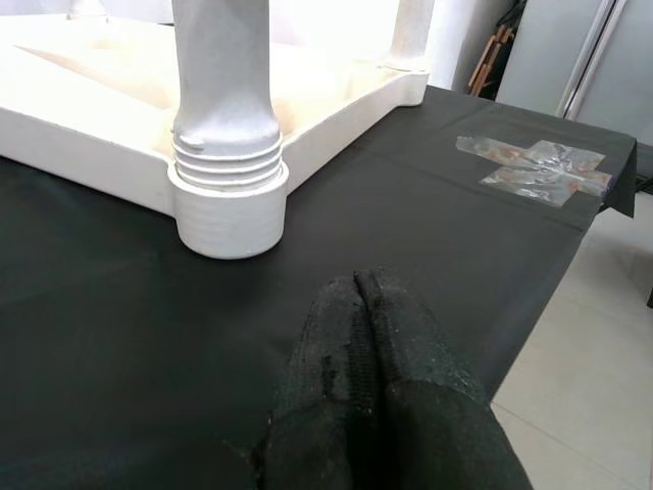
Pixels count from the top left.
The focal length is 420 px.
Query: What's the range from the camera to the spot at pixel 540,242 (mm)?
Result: 289
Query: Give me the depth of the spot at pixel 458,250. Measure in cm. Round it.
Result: 27
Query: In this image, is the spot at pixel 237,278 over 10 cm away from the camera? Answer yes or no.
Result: Yes.
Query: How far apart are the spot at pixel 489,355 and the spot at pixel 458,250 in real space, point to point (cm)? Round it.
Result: 9
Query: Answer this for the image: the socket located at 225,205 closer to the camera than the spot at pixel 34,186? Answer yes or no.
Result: Yes.
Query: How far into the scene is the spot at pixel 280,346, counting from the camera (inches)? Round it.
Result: 7
